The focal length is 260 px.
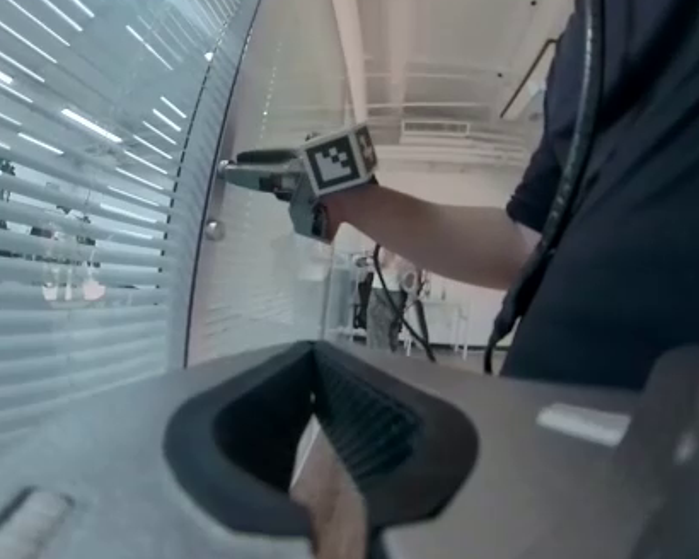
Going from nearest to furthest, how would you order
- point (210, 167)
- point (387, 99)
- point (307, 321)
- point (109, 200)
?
1. point (109, 200)
2. point (210, 167)
3. point (307, 321)
4. point (387, 99)

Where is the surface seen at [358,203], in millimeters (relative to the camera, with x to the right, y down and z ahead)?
(13, -93, 313)

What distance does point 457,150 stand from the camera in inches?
121.37

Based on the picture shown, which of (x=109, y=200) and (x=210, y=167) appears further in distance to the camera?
(x=210, y=167)

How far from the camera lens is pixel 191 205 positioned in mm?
307

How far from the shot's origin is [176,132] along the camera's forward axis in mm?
248

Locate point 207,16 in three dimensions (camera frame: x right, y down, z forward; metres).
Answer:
(-0.202, -0.393, 0.219)

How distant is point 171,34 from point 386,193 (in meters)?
0.35

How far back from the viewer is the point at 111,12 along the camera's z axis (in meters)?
0.10

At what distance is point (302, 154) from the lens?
0.844ft

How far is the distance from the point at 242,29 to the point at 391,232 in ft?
1.53

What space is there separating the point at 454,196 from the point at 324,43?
3.10 m

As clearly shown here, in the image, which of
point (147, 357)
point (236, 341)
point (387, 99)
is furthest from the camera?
point (387, 99)

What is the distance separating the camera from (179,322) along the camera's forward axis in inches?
12.64

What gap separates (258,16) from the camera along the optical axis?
0.33 metres

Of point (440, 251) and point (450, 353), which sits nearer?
point (440, 251)

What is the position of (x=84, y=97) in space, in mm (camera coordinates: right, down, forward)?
(-240, -154, 118)

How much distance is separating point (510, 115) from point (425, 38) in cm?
119.1

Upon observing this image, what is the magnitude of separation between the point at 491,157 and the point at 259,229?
3707mm

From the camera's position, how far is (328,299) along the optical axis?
4.866 feet

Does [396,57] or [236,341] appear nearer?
[236,341]

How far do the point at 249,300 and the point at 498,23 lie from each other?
122.65 inches

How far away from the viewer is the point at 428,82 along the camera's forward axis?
2.52 meters
